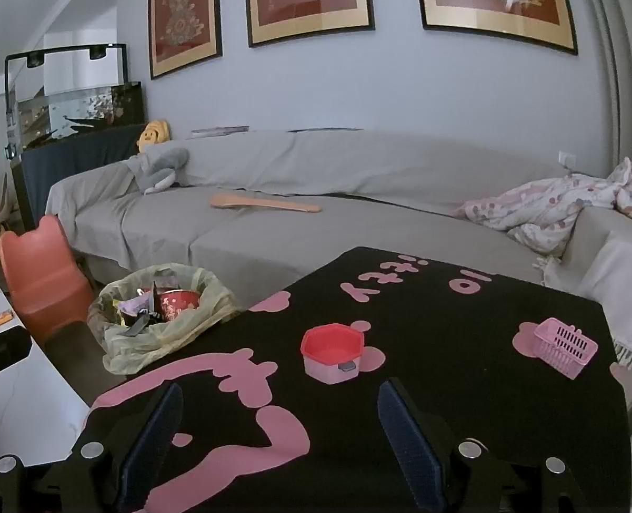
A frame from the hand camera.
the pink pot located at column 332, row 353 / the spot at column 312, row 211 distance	783 millimetres
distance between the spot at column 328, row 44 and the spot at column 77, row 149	1595 millimetres
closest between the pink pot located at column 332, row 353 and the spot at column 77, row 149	the pink pot located at column 332, row 353
